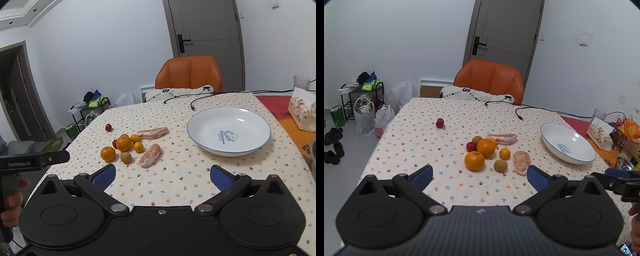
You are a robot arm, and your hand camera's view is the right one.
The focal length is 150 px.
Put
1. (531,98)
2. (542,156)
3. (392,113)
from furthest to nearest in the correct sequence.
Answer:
(531,98), (392,113), (542,156)

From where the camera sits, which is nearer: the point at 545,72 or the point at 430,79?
the point at 545,72

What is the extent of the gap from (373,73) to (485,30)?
1425 mm

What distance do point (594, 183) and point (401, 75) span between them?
1.916 meters

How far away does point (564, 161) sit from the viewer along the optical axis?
0.345 meters

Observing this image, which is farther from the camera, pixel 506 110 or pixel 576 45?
pixel 576 45

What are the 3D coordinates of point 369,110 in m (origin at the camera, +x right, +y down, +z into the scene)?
(-1.186, -0.221, 1.229)

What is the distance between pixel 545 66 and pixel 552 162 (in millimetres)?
1485

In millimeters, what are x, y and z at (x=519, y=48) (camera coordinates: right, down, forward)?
(484, -1057, 1596)

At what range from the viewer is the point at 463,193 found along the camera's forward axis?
23.3 cm

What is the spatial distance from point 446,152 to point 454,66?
1551 mm

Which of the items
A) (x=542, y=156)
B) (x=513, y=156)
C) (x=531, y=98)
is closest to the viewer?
(x=513, y=156)

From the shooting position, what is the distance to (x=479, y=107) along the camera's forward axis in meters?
0.573

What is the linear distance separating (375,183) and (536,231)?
91mm

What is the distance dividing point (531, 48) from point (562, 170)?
181.8cm

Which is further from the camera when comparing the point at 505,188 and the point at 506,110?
the point at 506,110

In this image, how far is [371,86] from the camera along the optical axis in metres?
1.304

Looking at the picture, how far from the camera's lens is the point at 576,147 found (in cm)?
41.9

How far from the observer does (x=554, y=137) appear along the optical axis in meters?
0.449

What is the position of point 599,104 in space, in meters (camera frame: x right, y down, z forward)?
(0.887, -0.201, 0.818)

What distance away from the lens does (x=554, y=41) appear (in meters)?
1.240

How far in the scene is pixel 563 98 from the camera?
1.206 metres

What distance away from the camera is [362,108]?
3.941ft
